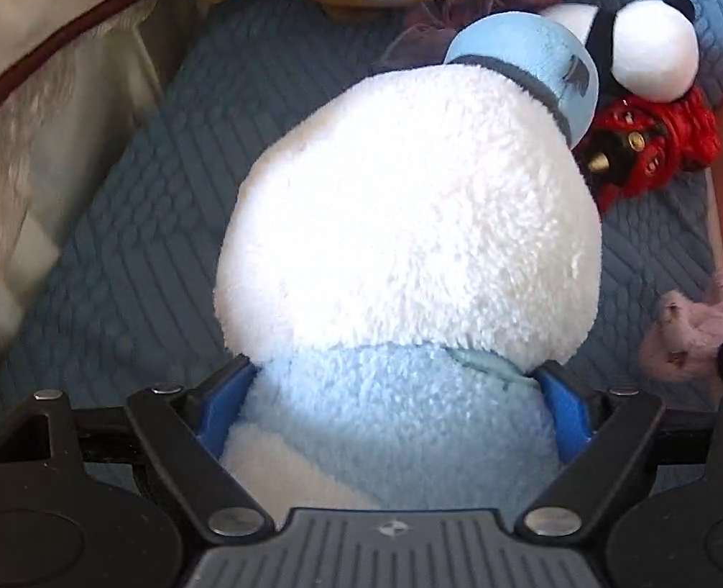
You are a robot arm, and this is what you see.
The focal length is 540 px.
Say how far the point at <445, 430> is from the point at <333, 39>. Use cm. A rough figure will do.
Around 30 cm.
The point at <35, 294>: less than 31 cm from camera? Reply YES or NO.
YES
which is deeper the point at <333, 39> or the point at <445, 430>
The point at <333, 39>, by depth.
From this vantage point, how far off is the point at <371, 70> in cm? A rough figure will do.
The point at <371, 70> sits about 32 cm away.
Let me know the depth of the point at <711, 178>. Use cm. A rough figure will do.
Somewhere near 33 cm.
Find out if the point at <220, 430> is farther than 20 cm from the camera
Reply YES or NO.
NO
Distance of the point at <394, 363> from camera < 6 cm? Reply YES or NO.
NO
